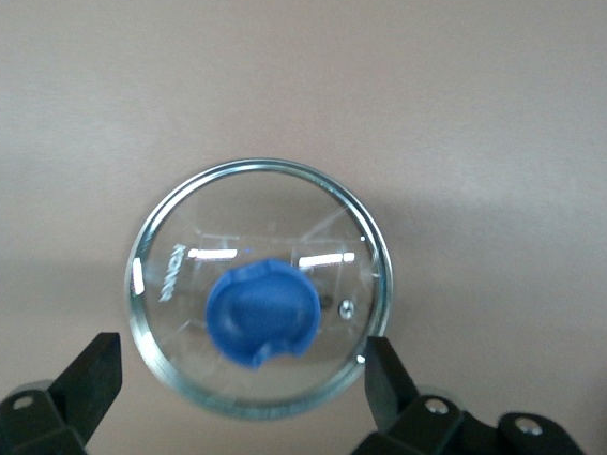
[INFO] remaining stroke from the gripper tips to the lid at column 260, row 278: 60 mm
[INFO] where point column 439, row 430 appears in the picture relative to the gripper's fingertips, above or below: below
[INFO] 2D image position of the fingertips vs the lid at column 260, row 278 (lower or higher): lower
